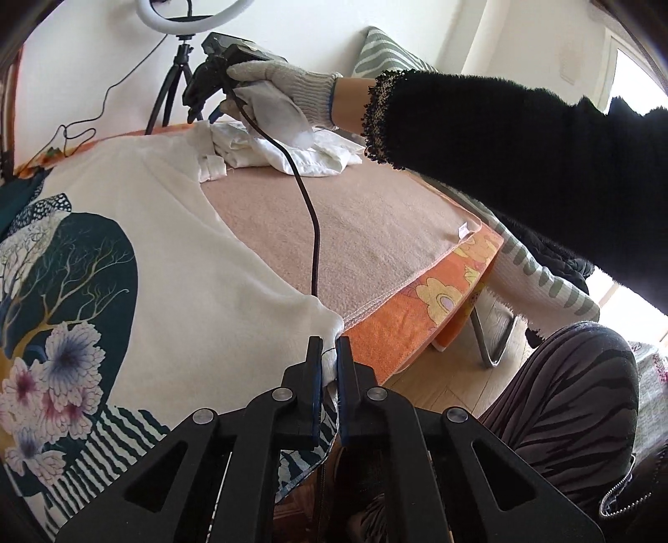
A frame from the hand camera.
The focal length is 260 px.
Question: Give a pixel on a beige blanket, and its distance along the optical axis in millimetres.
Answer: x=355, y=234, 243 millimetres

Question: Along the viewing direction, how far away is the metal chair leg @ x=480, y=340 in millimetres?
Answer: 593

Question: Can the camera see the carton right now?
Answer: no

